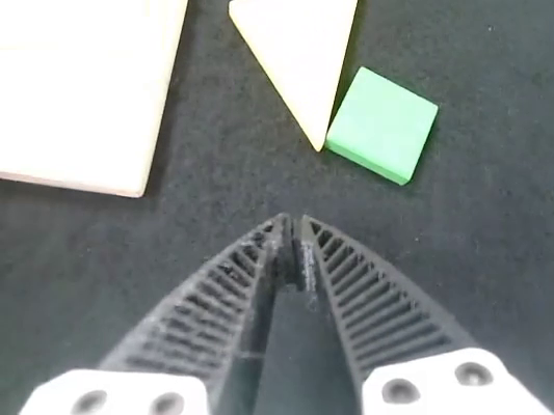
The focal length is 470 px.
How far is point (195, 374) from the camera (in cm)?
7.9
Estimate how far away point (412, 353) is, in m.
0.083
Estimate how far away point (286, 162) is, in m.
0.176
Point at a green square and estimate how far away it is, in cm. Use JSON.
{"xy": [381, 125], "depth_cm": 18.0}
